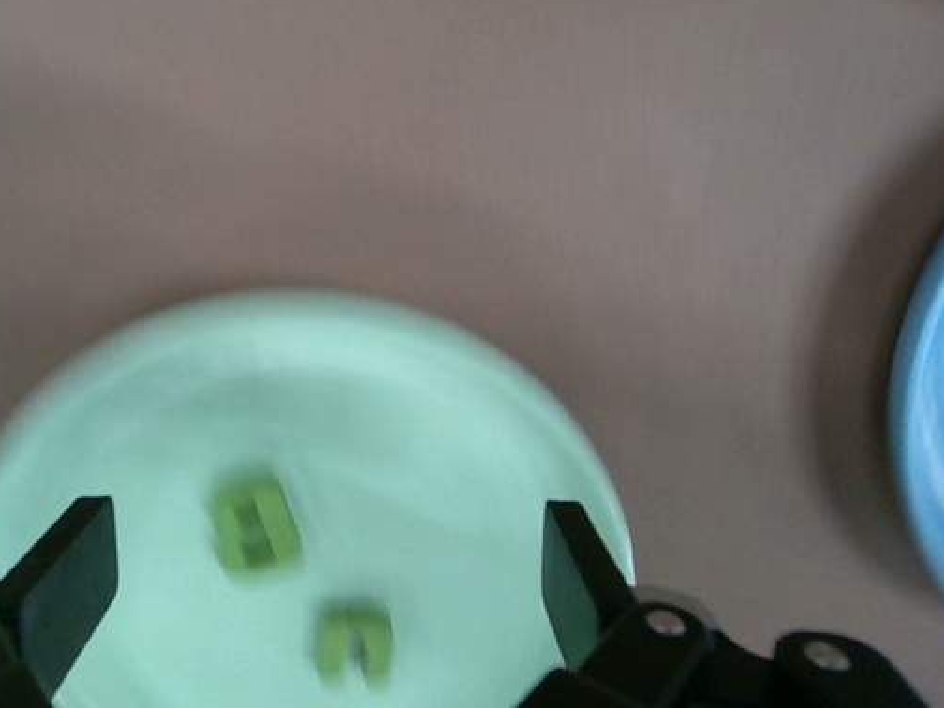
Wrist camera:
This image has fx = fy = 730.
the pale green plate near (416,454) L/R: right
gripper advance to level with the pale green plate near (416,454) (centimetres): 5.9
